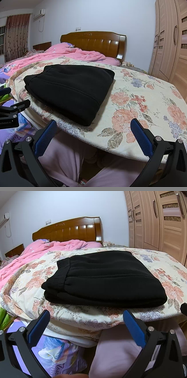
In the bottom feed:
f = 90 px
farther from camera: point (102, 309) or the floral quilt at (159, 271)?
floral quilt at (159, 271)
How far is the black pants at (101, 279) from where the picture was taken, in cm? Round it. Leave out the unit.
18
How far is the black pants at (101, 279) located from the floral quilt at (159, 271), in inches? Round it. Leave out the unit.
11
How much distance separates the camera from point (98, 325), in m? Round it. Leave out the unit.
0.18
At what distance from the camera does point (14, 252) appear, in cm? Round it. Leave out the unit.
209
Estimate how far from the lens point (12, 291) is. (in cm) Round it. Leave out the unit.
28
